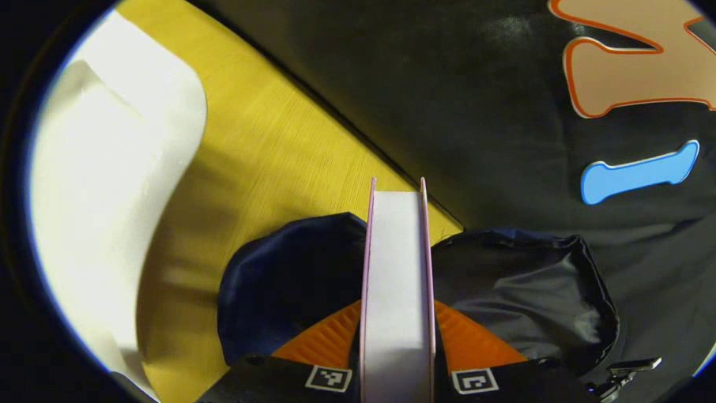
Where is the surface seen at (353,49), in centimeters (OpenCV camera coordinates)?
(-1.3, -18.3, 22.5)

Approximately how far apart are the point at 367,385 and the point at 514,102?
303 millimetres

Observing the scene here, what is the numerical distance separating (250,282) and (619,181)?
1.741ft

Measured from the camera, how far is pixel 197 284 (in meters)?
0.187

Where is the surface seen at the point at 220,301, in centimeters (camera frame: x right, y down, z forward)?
(-12.1, 9.4, 17.7)

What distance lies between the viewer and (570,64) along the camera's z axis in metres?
0.139

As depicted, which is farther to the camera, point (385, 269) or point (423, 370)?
point (385, 269)

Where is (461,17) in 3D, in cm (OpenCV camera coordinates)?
(7.9, -18.2, 14.8)

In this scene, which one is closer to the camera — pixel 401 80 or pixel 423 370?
pixel 423 370

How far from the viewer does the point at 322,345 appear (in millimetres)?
91

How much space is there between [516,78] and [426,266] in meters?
0.225

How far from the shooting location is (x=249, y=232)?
23.9cm

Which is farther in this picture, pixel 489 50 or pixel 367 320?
pixel 489 50

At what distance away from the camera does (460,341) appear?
8.7cm

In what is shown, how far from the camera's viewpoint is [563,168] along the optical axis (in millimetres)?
281

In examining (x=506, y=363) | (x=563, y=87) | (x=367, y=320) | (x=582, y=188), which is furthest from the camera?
(x=582, y=188)

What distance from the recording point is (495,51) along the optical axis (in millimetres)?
169

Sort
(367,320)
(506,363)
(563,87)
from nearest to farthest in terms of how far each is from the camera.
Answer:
1. (506,363)
2. (367,320)
3. (563,87)

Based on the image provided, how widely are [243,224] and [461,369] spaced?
23.2 cm

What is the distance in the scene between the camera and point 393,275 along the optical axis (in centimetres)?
11.9

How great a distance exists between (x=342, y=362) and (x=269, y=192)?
22.7 centimetres

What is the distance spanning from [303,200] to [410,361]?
0.242 metres

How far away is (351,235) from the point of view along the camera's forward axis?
255mm
